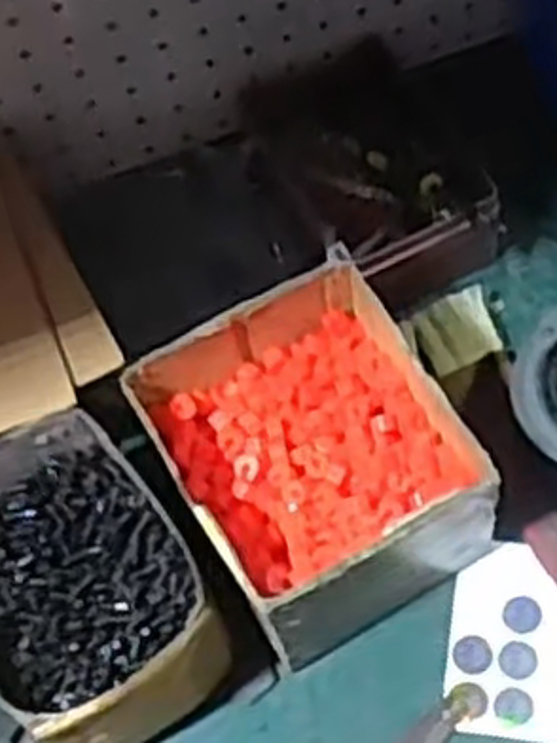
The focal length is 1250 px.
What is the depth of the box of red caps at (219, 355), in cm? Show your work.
Edge pixels: (237, 304), (412, 599)
Physical size ≈ 17.7 cm
Size in pixels = sqrt((412 - 237)^2 + (599 - 304)^2) = 343 px
Depth = focal length * physical size / size in pixels = 1250 * 17.7 / 343 = 64.5 cm
